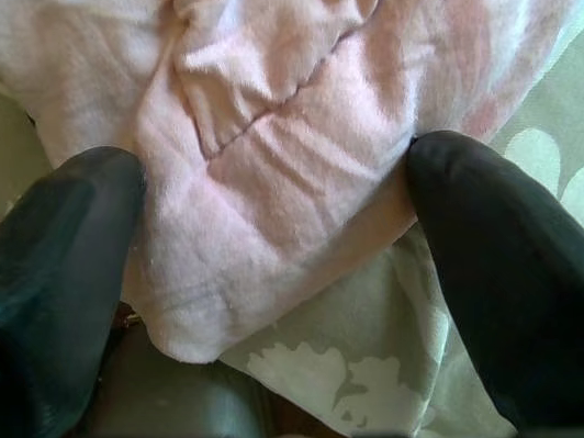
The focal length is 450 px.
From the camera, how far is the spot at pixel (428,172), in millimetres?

It's roughly 90 millimetres from the lens.

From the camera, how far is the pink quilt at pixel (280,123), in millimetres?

It's roughly 90 millimetres from the lens.

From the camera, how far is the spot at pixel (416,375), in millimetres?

It's roughly 123 millimetres from the lens.

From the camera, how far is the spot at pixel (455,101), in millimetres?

It's roughly 92 millimetres from the lens.

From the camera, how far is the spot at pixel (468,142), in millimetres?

It's roughly 88 millimetres from the lens.

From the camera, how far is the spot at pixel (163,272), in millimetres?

It's roughly 97 millimetres from the lens.

